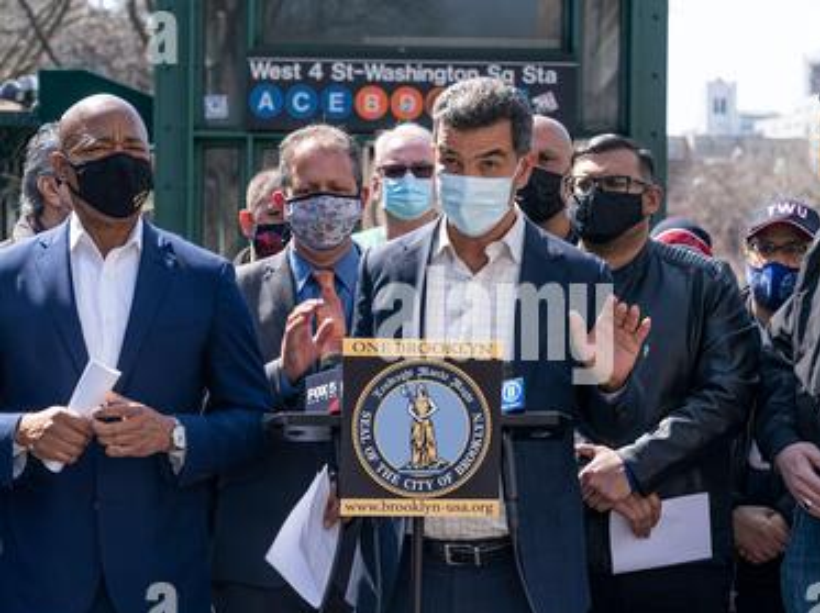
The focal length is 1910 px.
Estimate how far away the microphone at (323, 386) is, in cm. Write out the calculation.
Opposite edges: (329, 367), (329, 413)
True span across the line of sight ~ 12.3 cm
Span in the image = 413 - 367 = 46 px
Depth = focal length * true span / span in the image = 1910 * 12.3 / 46 = 510.7 cm
